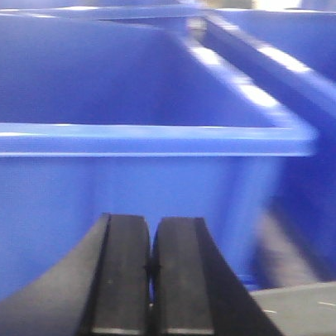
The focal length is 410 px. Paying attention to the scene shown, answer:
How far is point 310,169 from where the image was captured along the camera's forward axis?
1.326 ft

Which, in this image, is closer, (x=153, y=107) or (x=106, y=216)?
(x=106, y=216)

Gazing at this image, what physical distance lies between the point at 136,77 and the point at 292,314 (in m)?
0.356

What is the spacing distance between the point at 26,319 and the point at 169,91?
50.0 cm

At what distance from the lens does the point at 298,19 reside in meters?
0.712

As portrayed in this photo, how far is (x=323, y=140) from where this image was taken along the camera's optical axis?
0.380 meters

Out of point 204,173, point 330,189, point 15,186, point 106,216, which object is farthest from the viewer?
point 330,189

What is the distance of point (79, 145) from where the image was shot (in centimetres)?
25.8

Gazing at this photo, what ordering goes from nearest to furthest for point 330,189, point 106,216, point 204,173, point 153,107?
point 106,216, point 204,173, point 330,189, point 153,107

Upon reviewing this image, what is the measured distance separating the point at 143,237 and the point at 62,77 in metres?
0.480

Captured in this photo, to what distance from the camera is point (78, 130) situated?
0.254 metres

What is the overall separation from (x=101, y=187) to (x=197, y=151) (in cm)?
6.9

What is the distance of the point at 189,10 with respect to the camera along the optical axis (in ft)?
1.832

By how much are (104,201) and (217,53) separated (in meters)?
0.369

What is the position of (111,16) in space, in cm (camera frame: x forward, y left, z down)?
(53.3, 7.5, -20.1)

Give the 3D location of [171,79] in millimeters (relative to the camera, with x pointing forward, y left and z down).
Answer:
(539, -5, -118)

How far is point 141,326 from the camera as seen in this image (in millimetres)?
79

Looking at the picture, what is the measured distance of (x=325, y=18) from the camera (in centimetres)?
72.2

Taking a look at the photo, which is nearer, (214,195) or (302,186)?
(214,195)

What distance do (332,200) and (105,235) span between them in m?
0.322

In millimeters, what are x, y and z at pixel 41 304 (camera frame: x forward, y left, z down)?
(73, 23, 24)

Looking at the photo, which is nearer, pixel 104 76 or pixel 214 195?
pixel 214 195

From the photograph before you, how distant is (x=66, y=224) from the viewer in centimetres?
27.6
